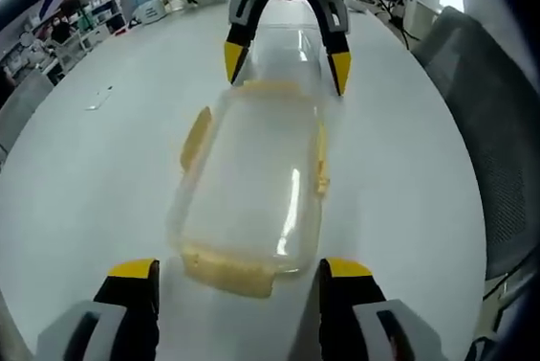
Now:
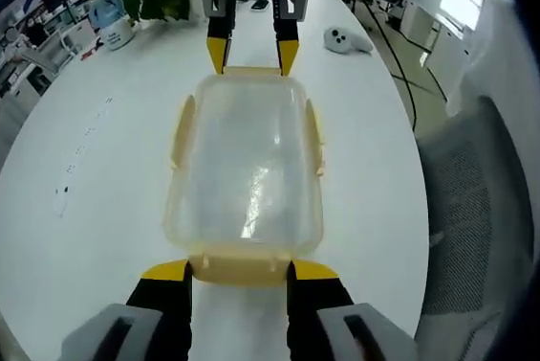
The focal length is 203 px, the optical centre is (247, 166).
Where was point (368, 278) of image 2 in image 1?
[403, 103]
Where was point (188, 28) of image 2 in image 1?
[217, 4]
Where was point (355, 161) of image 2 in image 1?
[362, 48]
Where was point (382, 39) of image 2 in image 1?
hidden
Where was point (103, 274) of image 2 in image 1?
[139, 123]
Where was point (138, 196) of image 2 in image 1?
[191, 67]
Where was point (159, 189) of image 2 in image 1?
[211, 60]
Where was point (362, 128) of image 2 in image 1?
[364, 38]
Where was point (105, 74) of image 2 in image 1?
[146, 33]
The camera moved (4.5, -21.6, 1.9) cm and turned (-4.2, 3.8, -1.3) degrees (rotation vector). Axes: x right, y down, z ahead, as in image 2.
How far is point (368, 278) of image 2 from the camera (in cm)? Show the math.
Match in image 1: (403, 103)
Lens distortion: too large to triangulate
Estimated depth ≈ 17.6 cm
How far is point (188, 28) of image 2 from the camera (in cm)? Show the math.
Match in image 1: (217, 4)
Lens distortion: too large to triangulate
Estimated depth ≈ 48.2 cm
